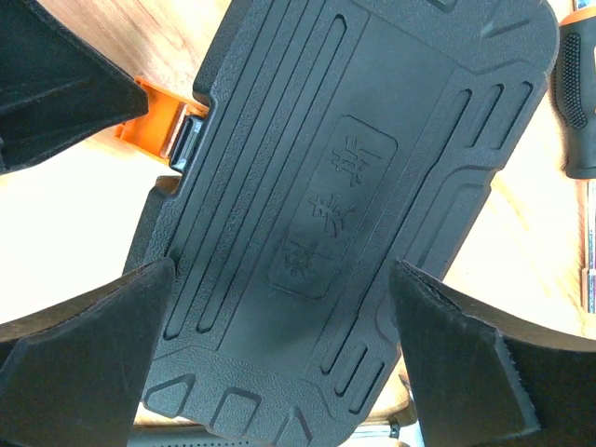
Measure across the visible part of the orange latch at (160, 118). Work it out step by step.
Physical span ≈ 3.4 cm
Opposite edges: (146, 153), (172, 93)
Span in the image = √((172 - 146)² + (153 - 93)²) = 65 px
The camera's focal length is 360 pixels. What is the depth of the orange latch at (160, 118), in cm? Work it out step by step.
Distance from the camera = focal length · physical span / span in the image = 360 · 3.4 / 65 = 18.8 cm
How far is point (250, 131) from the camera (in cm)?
14.4
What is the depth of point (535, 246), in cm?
24.7
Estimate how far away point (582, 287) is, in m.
0.258
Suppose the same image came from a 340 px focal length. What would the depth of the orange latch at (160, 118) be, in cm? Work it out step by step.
Distance from the camera = focal length · physical span / span in the image = 340 · 3.4 / 65 = 17.8 cm
